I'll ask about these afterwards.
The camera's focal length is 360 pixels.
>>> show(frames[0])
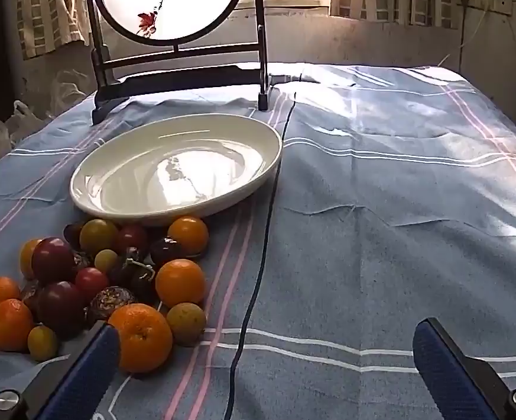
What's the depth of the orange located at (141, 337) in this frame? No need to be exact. 8 inches, roughly.
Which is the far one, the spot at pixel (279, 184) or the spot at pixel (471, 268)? Probably the spot at pixel (279, 184).
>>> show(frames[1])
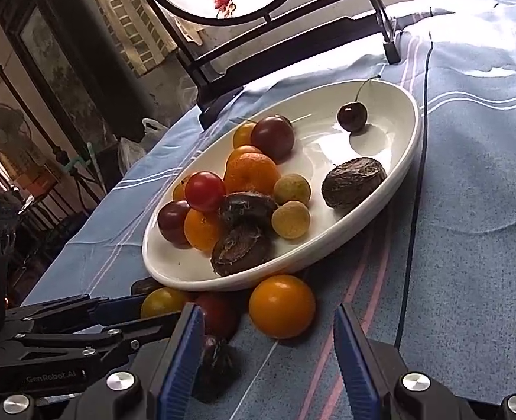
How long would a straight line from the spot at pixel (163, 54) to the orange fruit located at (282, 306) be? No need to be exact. Roughly 51 inches in a straight line.
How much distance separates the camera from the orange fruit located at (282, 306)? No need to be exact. It's about 7 inches away.
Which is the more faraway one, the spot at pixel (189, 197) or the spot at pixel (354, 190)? Farther: the spot at pixel (189, 197)
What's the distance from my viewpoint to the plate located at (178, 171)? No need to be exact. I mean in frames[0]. The plate located at (178, 171) sits about 17 inches away.
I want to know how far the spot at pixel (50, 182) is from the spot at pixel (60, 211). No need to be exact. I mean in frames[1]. Around 23 inches, point to point.
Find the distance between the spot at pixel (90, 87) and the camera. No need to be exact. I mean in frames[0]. Roughly 55 inches from the viewpoint.
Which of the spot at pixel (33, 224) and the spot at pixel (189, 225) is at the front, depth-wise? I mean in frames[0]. Pretty sure it's the spot at pixel (189, 225).
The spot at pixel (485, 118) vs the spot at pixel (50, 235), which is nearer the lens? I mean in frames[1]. The spot at pixel (485, 118) sits closer.
